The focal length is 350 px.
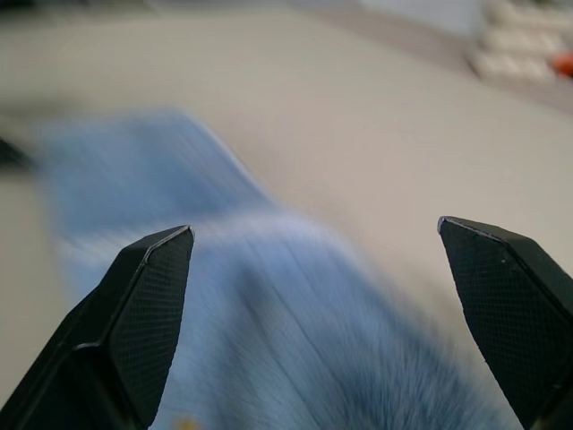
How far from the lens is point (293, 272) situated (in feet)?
0.500

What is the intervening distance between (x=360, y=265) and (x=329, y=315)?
4.0cm

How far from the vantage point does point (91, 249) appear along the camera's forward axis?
16.6cm

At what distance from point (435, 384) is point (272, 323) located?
0.198ft

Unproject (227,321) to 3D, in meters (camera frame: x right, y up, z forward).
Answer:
(-0.020, -0.040, 0.135)

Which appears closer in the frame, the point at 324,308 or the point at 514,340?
the point at 514,340

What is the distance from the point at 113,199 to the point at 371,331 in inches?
5.68

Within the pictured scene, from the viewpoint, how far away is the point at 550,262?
2.67 inches

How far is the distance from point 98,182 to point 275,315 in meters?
0.131

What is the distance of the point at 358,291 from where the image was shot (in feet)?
0.493

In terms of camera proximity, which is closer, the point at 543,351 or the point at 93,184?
the point at 543,351

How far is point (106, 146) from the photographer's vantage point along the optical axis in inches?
8.76

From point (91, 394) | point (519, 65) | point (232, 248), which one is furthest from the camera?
point (519, 65)

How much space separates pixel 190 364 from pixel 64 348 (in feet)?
0.243

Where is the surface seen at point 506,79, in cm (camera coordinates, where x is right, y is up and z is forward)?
(27.9, 17.0, 43.7)

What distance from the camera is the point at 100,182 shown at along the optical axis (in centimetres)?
19.8

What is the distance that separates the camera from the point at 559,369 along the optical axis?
0.061 meters

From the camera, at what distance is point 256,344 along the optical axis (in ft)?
0.421

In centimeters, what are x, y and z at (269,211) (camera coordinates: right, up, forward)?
(-0.6, 0.2, 18.9)

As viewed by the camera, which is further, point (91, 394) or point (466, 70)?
point (466, 70)

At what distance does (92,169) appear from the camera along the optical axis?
20.7cm

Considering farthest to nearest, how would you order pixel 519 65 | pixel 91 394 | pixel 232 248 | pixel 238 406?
pixel 519 65
pixel 232 248
pixel 238 406
pixel 91 394
